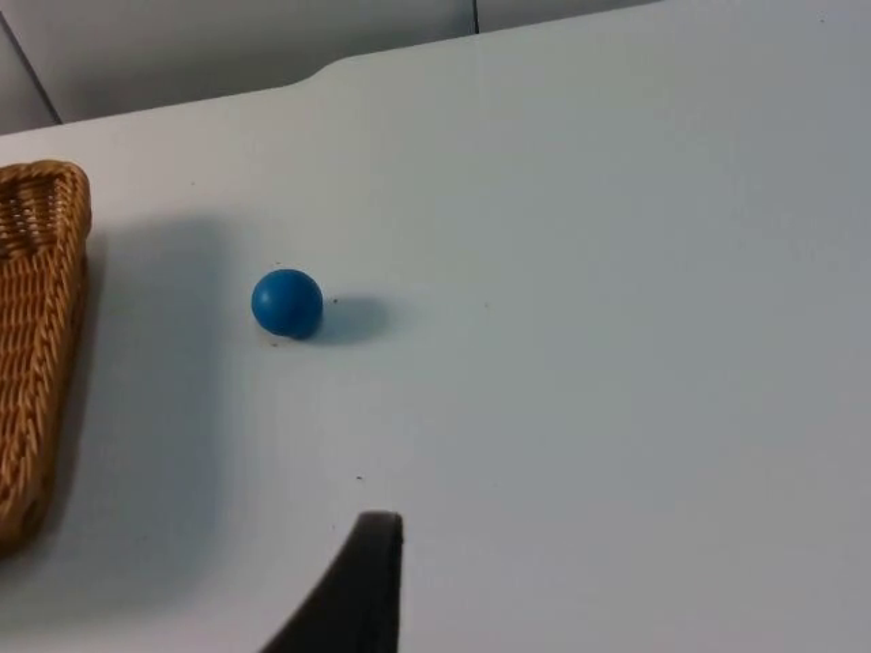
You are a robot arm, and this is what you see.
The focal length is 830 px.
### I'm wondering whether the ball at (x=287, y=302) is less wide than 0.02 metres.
no

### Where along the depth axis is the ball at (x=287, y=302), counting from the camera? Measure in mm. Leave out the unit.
491

